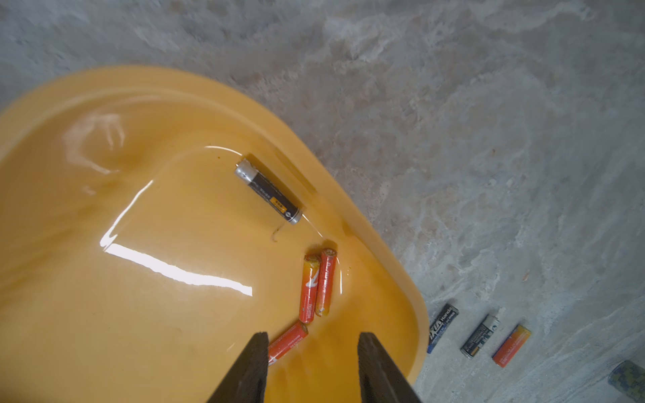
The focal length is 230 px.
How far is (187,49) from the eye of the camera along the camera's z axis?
0.109 meters

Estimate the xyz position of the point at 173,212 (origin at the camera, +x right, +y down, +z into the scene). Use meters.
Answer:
(-0.077, 0.000, 0.125)

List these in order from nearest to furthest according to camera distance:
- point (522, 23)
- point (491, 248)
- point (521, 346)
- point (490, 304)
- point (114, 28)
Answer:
point (114, 28) → point (522, 23) → point (491, 248) → point (490, 304) → point (521, 346)

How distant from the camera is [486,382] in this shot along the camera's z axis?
244 mm

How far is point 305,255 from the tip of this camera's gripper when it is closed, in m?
0.059

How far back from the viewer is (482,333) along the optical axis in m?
0.207

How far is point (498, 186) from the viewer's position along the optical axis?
0.171m

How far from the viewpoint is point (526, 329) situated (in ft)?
0.713

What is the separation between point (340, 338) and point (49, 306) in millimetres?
169

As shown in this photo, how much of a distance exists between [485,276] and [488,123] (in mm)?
120

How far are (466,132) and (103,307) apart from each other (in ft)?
0.815

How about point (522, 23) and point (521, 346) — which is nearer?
point (522, 23)

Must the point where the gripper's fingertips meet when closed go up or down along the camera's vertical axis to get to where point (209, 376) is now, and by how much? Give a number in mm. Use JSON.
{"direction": "down", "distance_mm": 58}

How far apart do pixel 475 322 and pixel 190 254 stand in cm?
24.8

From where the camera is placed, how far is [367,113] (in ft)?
0.444

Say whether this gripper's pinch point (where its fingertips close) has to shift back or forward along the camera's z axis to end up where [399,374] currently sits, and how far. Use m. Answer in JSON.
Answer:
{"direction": "back", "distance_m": 0.025}

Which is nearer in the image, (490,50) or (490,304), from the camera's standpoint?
(490,50)

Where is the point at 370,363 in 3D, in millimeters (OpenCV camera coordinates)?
(20, 49, 79)

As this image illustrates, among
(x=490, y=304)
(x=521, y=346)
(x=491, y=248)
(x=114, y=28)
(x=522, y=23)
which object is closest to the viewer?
(x=114, y=28)

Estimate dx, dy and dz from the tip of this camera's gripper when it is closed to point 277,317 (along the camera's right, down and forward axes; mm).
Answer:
(-25, 18, 64)

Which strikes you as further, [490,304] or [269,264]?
[490,304]

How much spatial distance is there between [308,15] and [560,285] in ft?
1.021

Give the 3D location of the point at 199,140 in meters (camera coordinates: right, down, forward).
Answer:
(-0.058, -0.034, 0.116)

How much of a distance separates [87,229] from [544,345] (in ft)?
1.351

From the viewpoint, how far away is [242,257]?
14.1cm

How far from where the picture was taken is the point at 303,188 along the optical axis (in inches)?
5.43

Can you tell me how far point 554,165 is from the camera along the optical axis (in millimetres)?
176
